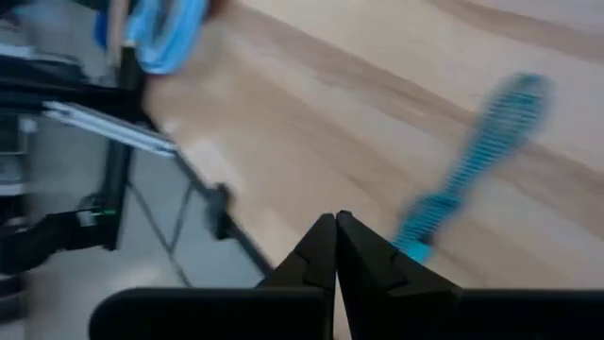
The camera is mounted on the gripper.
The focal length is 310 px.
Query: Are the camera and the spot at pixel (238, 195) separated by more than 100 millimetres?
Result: yes
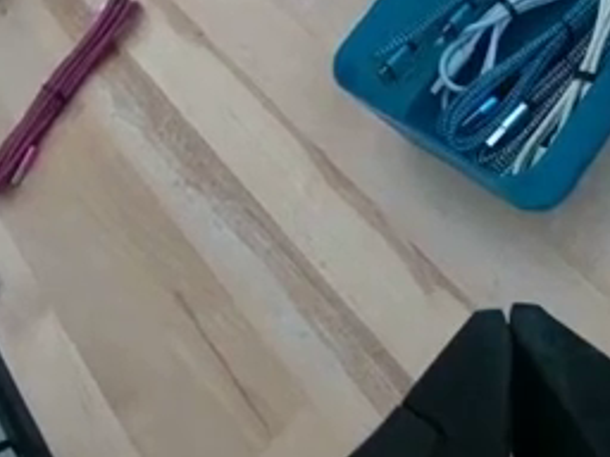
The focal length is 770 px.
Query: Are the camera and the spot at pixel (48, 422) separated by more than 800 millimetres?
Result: no
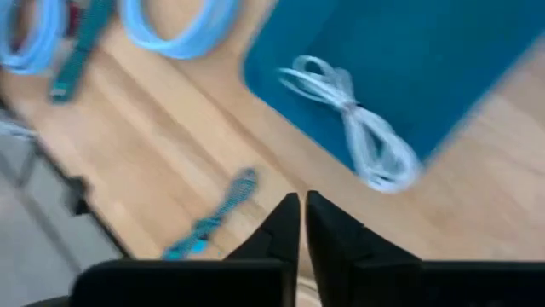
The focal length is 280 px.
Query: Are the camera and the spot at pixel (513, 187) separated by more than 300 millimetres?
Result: no
